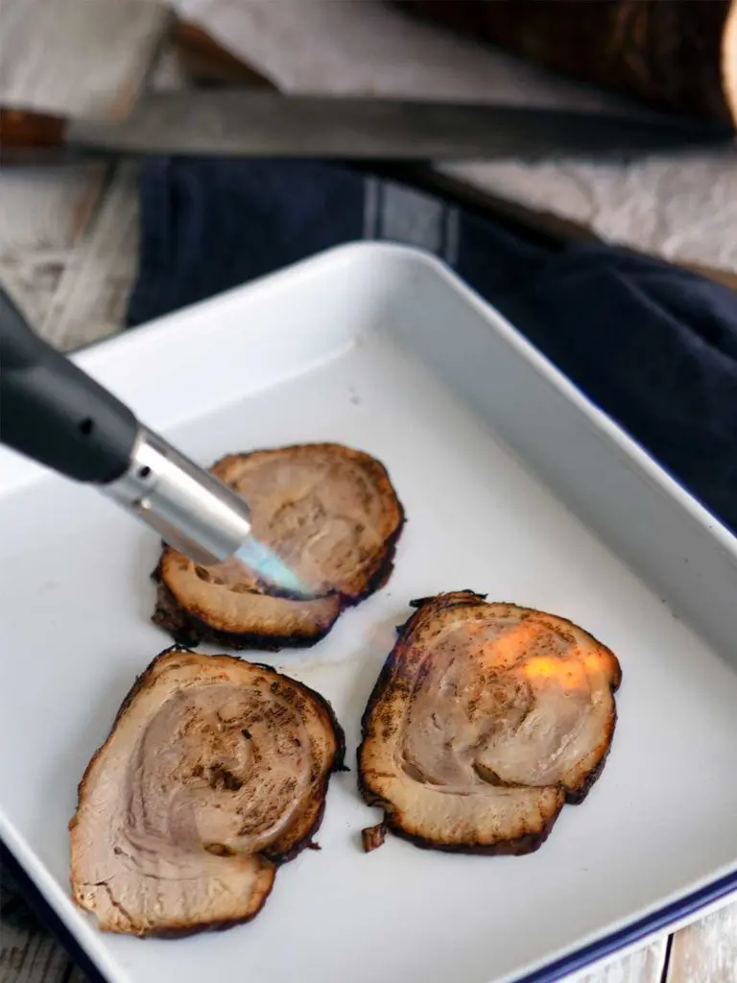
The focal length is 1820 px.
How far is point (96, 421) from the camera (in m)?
0.41
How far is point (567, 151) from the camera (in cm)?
65.0
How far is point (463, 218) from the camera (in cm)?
63.7
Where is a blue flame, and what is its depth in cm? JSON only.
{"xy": [273, 569], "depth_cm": 50.7}
